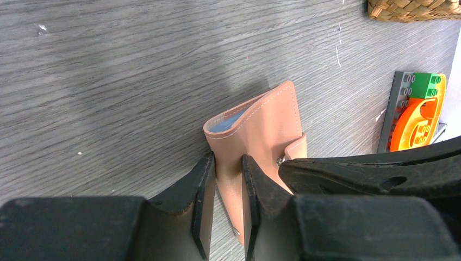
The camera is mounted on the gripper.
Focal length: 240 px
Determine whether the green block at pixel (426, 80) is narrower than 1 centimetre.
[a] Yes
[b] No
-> [b] No
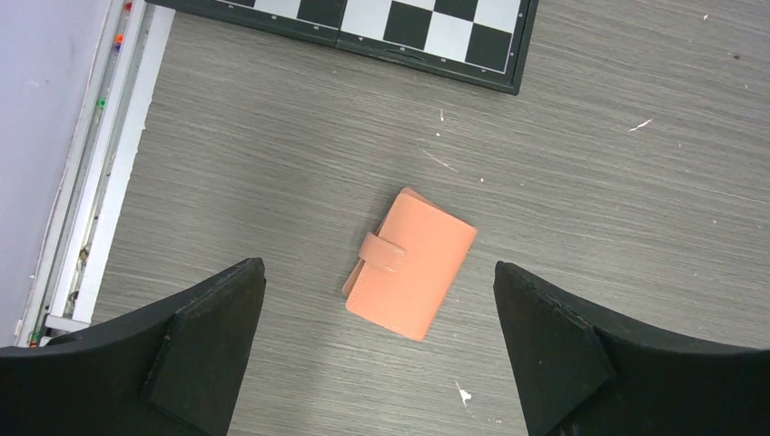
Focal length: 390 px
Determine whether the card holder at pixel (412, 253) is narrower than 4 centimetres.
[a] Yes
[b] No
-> [b] No
